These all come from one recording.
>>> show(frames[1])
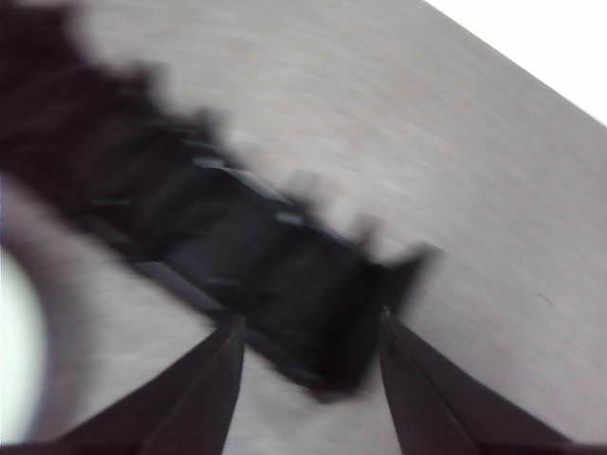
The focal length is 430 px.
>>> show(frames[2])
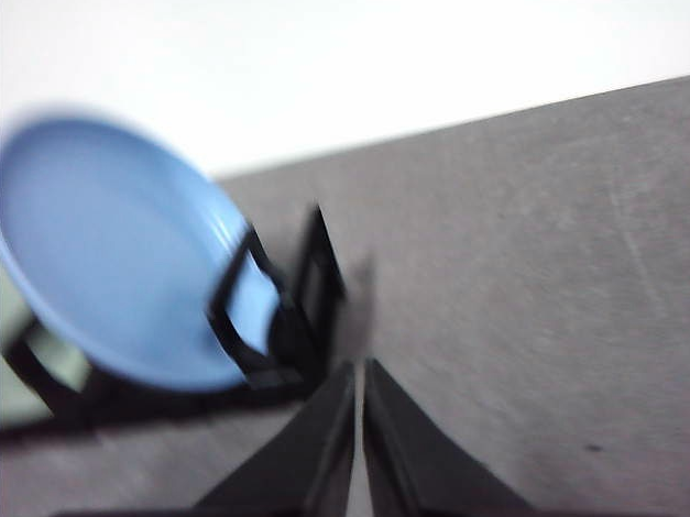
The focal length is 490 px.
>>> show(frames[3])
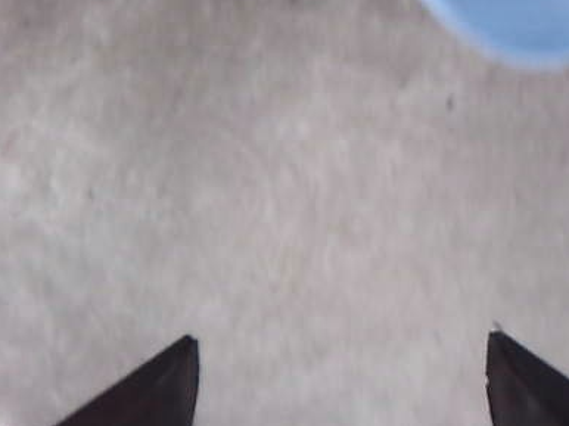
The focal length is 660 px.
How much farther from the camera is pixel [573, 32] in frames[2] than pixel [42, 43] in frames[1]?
276 mm.
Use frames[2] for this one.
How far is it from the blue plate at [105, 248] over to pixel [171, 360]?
Around 81 mm.
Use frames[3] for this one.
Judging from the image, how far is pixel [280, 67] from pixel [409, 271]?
Around 124 mm.
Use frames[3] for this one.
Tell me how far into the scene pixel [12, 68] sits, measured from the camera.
Around 413 mm.
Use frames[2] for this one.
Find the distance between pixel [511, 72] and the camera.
Around 651 mm.
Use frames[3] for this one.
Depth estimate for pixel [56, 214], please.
Around 391 mm.
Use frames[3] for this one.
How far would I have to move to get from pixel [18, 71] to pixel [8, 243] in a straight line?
Around 103 mm.
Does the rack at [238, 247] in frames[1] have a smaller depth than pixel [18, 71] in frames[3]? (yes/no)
Yes.
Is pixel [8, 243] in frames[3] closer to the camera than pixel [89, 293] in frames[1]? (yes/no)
No.
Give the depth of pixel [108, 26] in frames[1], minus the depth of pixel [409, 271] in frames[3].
87 mm.
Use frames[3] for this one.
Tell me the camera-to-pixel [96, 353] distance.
Around 374 mm.
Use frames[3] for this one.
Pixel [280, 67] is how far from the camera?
Around 341 mm.
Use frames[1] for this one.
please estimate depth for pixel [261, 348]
Around 302 mm.
